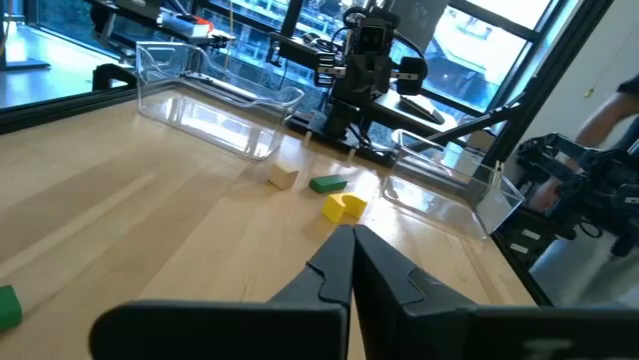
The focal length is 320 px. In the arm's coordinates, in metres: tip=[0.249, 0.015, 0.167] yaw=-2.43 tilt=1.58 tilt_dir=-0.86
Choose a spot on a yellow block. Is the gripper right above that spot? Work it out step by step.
Yellow block: at (342, 203)
Where the gripper would land: below the image
Error right in the image ≈ 0.063 m
Error up in the image ≈ 0.326 m
Image right, in the arm's axes = (cos(yaw), sin(yaw)) = (cos(-2.43), sin(-2.43)) = (-0.757, -0.653)
Image up, in the arm's axes = (-sin(yaw), cos(yaw)) = (0.653, -0.757)
Move = error right × image right + error up × image up = 0.063 × (-0.757, -0.653) + 0.326 × (0.653, -0.757) = (0.165, -0.288) m
New position = tip + move = (0.249, 0.015) + (0.165, -0.288) = (0.414, -0.273) m
Length of the move = √(0.165² + (-0.288)²) = 0.332 m
Lined up (within 0.02 m)? 0.332 ≥ 0.02, so no
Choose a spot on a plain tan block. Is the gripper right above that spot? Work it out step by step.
Plain tan block: at (283, 175)
Where the gripper would land: below the image
Error right in the image ≈ -0.030 m
Error up in the image ≈ 0.365 m
Image right, in the arm's axes = (cos(yaw), sin(yaw)) = (cos(-2.43), sin(-2.43)) = (-0.757, -0.653)
Image up, in the arm's axes = (-sin(yaw), cos(yaw)) = (0.653, -0.757)
Move = error right × image right + error up × image up = -0.030 × (-0.757, -0.653) + 0.365 × (0.653, -0.757) = (0.261, -0.257) m
New position = tip + move = (0.249, 0.015) + (0.261, -0.257) = (0.510, -0.242) m
Length of the move = √(0.261² + (-0.257)²) = 0.366 m
Lined up (within 0.02 m)? 0.366 ≥ 0.02, so no
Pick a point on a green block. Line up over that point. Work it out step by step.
Green block: at (331, 183)
Where the gripper would land: below the image
Error right in the image ≈ 0.053 m
Error up in the image ≈ 0.421 m
Image right, in the arm's axes = (cos(yaw), sin(yaw)) = (cos(-2.43), sin(-2.43)) = (-0.757, -0.653)
Image up, in the arm's axes = (-sin(yaw), cos(yaw)) = (0.653, -0.757)
Move = error right × image right + error up × image up = 0.053 × (-0.757, -0.653) + 0.421 × (0.653, -0.757) = (0.235, -0.353) m
New position = tip + move = (0.249, 0.015) + (0.235, -0.353) = (0.484, -0.338) m
Length of the move = √(0.235² + (-0.353)²) = 0.424 m
Lined up before moving (within 0.02 m)? 0.424 ≥ 0.02, so no
